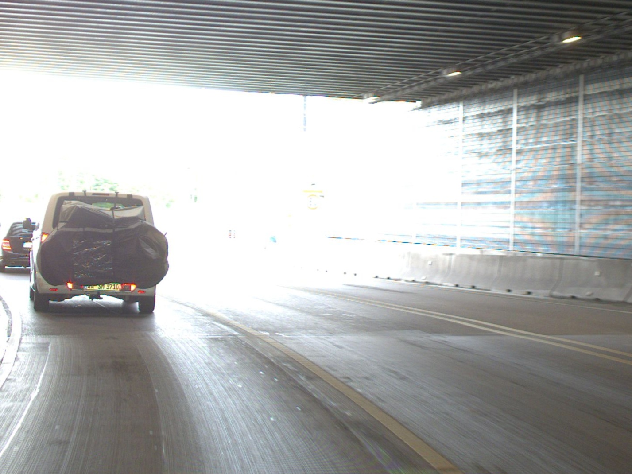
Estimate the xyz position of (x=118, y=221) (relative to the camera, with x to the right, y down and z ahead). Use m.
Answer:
(-2.75, -0.22, 21.19)

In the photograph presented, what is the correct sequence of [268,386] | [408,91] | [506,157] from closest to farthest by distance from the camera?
[268,386]
[506,157]
[408,91]

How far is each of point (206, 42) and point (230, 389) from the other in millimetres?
21115

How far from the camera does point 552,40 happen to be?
30.3 m

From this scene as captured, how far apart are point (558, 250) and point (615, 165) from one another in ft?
11.7

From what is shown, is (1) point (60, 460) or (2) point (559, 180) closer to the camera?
(1) point (60, 460)

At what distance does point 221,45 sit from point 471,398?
73.3 feet

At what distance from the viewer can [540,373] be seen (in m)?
14.8

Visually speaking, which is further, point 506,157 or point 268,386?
point 506,157

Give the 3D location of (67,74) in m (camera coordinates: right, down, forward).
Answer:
(-7.01, -4.56, 42.64)

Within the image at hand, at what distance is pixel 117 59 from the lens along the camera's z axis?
37.7m

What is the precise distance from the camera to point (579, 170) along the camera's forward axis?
113 feet

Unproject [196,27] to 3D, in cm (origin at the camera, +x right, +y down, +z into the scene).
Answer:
(-243, -425, 3092)

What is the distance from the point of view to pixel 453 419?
1132cm

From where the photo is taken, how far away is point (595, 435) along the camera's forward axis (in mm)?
10494

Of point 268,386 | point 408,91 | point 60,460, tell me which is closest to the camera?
point 60,460

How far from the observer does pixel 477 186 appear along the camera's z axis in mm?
41293

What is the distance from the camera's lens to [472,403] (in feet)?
40.0

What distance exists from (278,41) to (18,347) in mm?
16746

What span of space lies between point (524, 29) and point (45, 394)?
1839 centimetres

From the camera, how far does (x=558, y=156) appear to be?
35.8 metres

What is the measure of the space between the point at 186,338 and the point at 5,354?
9.57 feet

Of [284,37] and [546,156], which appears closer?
[284,37]
